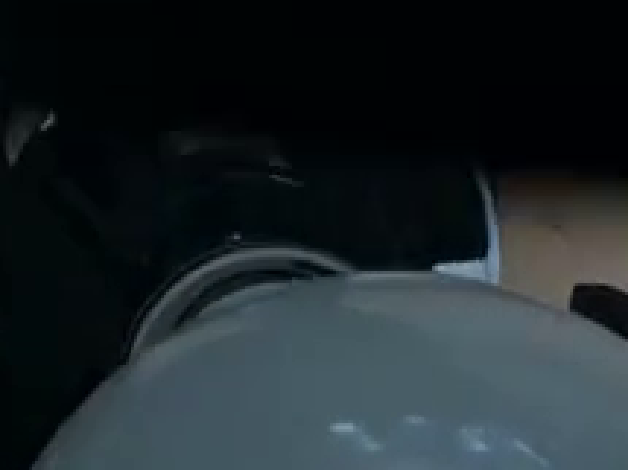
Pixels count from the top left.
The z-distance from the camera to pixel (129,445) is 6.5 cm.
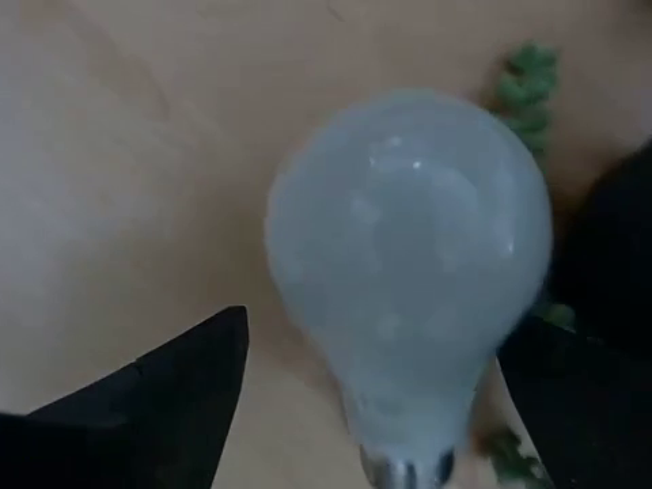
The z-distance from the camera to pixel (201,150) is 11.1 cm.
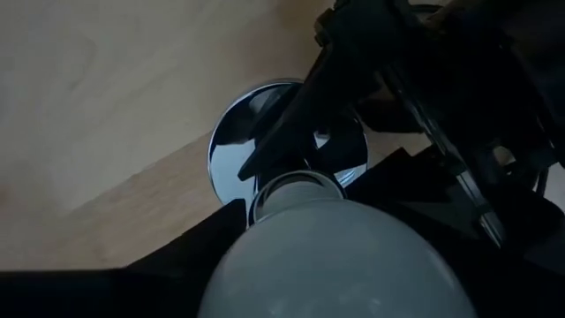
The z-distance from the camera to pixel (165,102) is 16.5 cm.
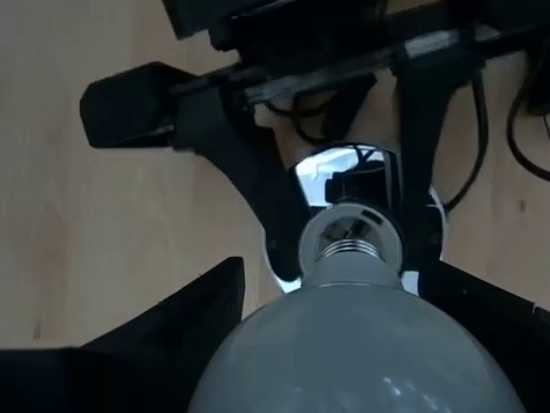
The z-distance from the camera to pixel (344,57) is 12.7 cm.
